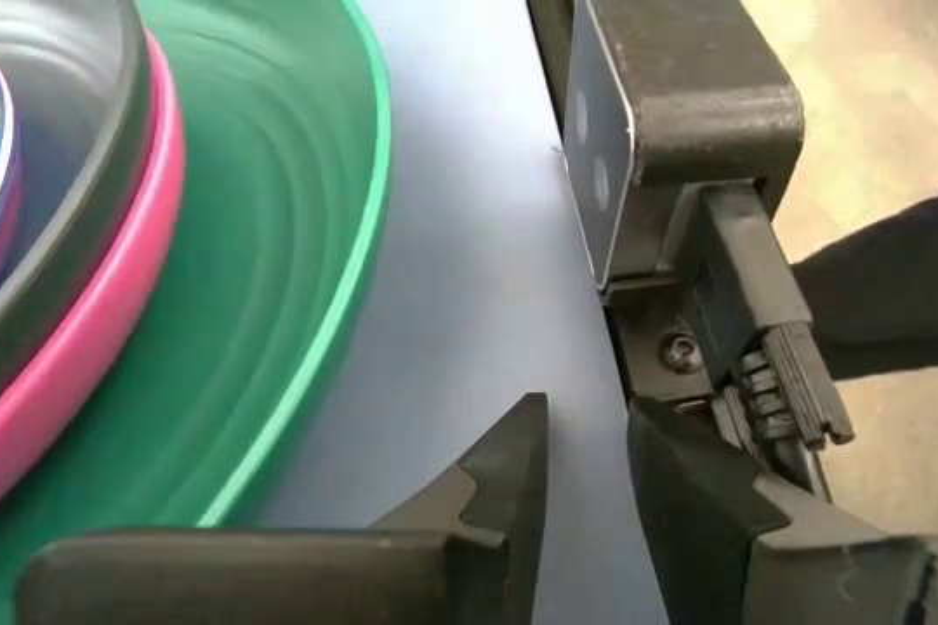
### On which side, left or right, of the fingers is the pink plate at pixel (103, 297)?
Left

### Gripper needs to face the black bracket at pixel (671, 120). What's the shift across and up/down? No need to be exact.
Right: 9 millimeters, then up: 55 millimeters

### Looking at this photo, what's the depth of the black bracket at pixel (671, 120)? No need to be exact.
78 millimeters

### For pointing straight at the pink plate at pixel (103, 297), is the needed shift up or down in the camera frame?
Up

